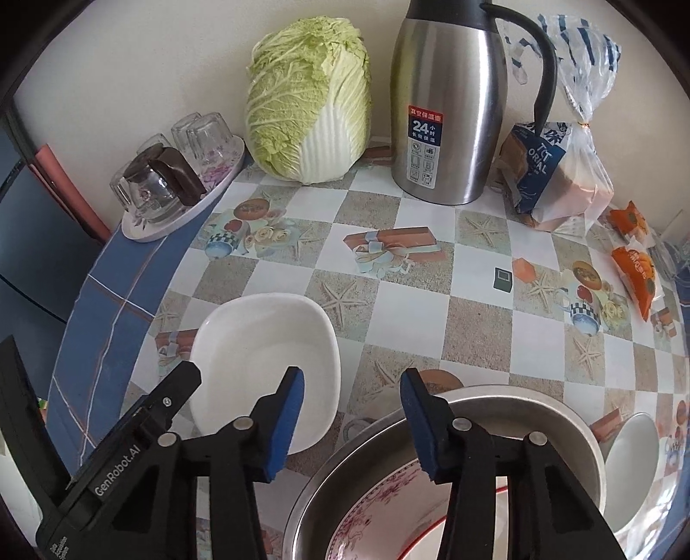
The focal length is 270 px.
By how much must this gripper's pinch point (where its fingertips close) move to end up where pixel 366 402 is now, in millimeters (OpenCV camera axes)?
(13, 43, 72)

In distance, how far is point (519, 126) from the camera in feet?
0.684

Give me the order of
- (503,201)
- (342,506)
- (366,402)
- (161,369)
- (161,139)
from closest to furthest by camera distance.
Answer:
(342,506)
(366,402)
(161,369)
(503,201)
(161,139)

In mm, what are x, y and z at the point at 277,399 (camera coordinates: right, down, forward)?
(-26, 35, 89)

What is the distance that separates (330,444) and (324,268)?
0.534 ft

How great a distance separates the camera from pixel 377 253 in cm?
26.0

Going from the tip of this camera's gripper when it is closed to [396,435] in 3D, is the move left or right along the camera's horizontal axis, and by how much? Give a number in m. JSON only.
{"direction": "right", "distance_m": 0.026}

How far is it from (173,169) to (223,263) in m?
0.157

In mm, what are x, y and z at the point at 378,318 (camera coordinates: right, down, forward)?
(25, 13, 231)

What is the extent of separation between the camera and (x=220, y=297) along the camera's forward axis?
258 mm

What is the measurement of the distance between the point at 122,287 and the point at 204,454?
14.92 inches

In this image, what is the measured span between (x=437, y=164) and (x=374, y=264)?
0.129 meters

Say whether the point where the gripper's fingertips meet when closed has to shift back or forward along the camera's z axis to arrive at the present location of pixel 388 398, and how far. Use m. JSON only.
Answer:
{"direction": "forward", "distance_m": 0.072}

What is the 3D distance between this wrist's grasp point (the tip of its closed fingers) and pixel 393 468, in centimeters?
6.3

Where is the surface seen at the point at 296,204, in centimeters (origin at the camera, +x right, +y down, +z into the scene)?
(-6.6, -12.2, 30.5)

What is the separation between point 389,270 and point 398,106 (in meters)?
0.175

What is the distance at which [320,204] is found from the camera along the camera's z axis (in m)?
0.300

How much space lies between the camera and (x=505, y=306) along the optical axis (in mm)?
222

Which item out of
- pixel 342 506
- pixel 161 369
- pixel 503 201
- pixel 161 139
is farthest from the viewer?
pixel 161 139

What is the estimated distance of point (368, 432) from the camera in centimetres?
13.8

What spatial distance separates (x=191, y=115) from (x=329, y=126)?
1.156ft

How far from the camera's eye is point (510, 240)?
0.252 metres

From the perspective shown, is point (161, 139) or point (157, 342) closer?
point (157, 342)

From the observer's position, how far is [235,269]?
272 millimetres

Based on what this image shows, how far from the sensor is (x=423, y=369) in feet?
0.680

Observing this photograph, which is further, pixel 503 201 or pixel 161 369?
pixel 503 201
